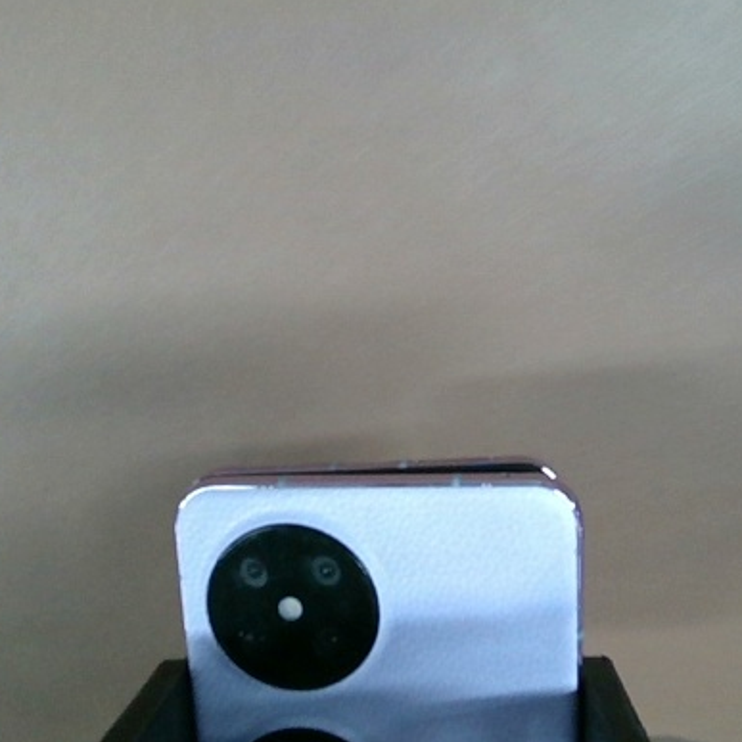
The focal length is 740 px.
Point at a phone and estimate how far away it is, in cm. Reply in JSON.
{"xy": [382, 612], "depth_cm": 12.6}
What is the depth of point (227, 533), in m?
0.12
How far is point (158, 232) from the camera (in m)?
0.22
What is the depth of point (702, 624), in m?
0.25
